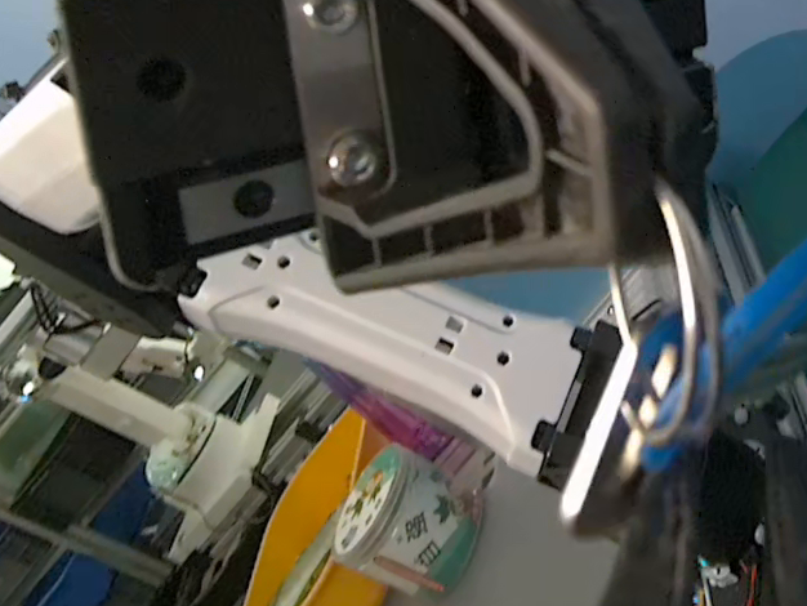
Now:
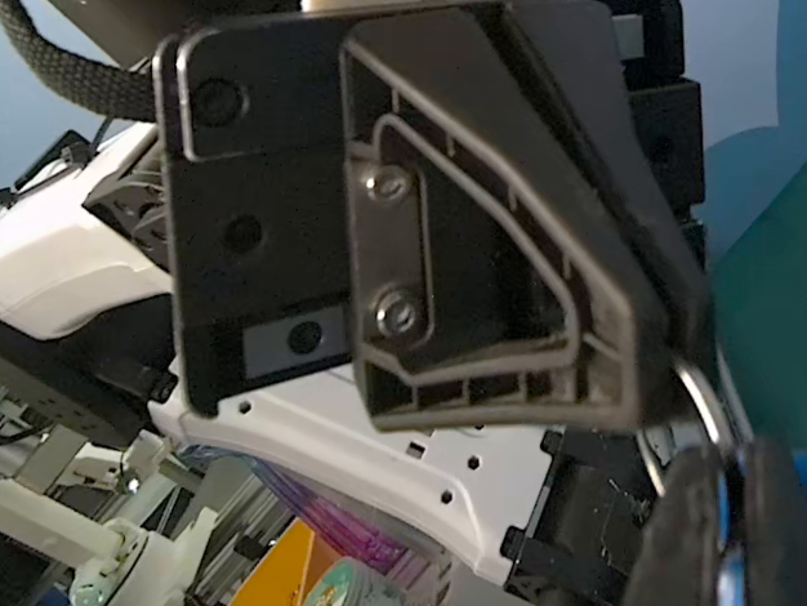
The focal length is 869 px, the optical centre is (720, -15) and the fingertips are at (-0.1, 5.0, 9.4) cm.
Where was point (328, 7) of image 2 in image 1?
out of view
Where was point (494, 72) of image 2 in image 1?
out of view
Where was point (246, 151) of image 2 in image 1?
out of view
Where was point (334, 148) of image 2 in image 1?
out of view
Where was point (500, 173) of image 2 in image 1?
out of view
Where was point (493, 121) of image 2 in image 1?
out of view
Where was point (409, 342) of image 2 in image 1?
[369, 191]
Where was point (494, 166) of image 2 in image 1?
out of view
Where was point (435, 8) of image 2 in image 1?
out of view
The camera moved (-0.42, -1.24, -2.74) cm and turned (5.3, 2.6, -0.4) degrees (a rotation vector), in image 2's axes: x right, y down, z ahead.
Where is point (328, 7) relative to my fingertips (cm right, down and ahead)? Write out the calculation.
Match in image 1: out of view, so can't triangulate
Depth by eye ≈ 15.0 cm
Right of the camera = (x − centre x) × depth / focal length = (328 − 720) × 15.0 / 869 = -6.8 cm
Down from the camera = (y − centre y) × depth / focal length = (7 − (-15)) × 15.0 / 869 = 0.4 cm
From the fingertips = (right, down, depth) − fingertips = (-6.8, 0.4, 15.0) − (-0.1, 5.0, 9.4) = (-6.7, -4.6, 5.6) cm
If I closed now, would that point be between the fingertips? no
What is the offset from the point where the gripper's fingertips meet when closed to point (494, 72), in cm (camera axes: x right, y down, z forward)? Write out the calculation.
Match in image 1: out of view, so can't triangulate
Depth by eye ≈ 13.8 cm
Right of the camera = (x − centre x) × depth / focal length = (494 − 720) × 13.8 / 869 = -3.6 cm
Down from the camera = (y − centre y) × depth / focal length = (72 − (-15)) × 13.8 / 869 = 1.4 cm
From the fingertips = (right, down, depth) − fingertips = (-3.6, 1.4, 13.8) − (-0.1, 5.0, 9.4) = (-3.5, -3.6, 4.4) cm
If I closed now, would that point be between the fingertips? no
